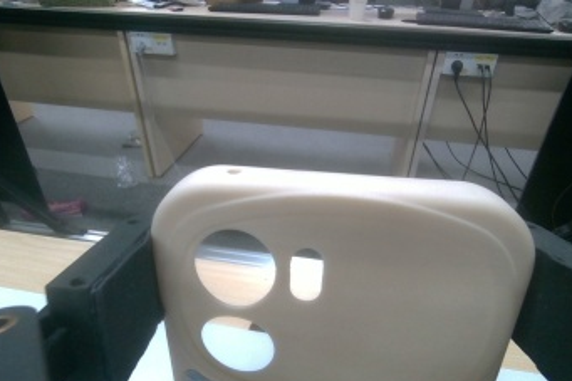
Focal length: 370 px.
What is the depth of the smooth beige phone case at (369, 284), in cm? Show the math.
True size: about 8.0 cm
Edges: (160, 284), (527, 284)
Size in the image = 527 - 160 = 367 px
Depth = focal length * true size / size in the image = 370 * 8.0 / 367 = 8.1 cm
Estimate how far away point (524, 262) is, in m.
0.07
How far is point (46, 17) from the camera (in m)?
0.96
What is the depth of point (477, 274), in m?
0.07
